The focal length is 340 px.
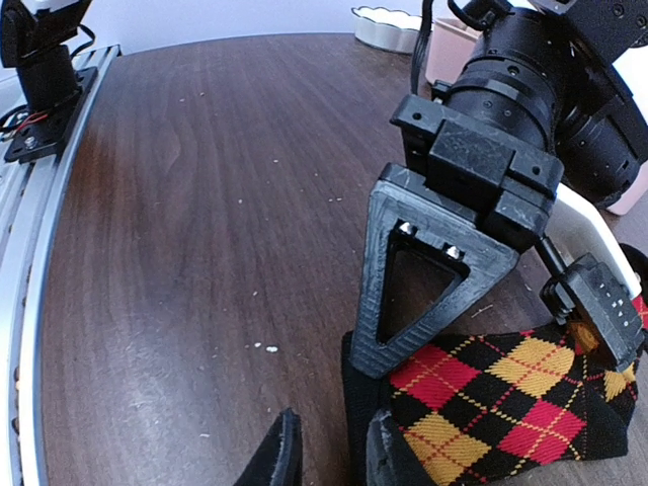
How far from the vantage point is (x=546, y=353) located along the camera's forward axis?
15.5 centimetres

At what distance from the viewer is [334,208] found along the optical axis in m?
0.22

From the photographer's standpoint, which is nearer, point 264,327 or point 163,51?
point 264,327

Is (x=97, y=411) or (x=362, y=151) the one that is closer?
(x=97, y=411)

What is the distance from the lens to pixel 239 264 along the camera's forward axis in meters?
0.18

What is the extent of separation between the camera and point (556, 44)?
0.13 m

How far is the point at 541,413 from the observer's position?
0.442 feet

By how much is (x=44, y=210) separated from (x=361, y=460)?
0.26 metres

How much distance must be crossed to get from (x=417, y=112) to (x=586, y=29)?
97 mm

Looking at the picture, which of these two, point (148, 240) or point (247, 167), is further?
point (247, 167)

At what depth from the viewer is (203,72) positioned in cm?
34.8

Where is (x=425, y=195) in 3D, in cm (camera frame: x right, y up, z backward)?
(3.7, 1.7, -12.9)

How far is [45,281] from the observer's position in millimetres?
156

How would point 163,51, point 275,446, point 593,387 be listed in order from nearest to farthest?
1. point 275,446
2. point 593,387
3. point 163,51

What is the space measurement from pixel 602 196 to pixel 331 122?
22.3cm

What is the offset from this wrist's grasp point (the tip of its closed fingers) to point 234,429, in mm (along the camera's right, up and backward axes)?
(-42, -26, -35)

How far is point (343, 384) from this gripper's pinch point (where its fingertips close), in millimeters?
55

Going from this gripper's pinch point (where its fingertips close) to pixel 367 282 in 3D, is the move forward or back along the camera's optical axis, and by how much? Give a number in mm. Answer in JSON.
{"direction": "forward", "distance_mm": 47}

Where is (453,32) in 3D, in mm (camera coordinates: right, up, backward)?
(134, 225, -308)

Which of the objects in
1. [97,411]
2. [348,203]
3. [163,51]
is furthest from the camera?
[163,51]

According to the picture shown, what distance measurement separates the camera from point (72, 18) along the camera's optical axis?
21.1 cm

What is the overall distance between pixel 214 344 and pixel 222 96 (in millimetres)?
252

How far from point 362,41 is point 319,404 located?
49.5 cm

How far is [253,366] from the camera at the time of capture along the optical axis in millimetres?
148

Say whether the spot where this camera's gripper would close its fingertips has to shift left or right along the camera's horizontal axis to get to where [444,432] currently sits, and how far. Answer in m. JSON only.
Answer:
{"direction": "right", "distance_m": 0.049}

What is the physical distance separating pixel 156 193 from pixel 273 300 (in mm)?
116

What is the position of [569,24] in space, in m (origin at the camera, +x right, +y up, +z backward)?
(0.107, 0.096, -0.105)
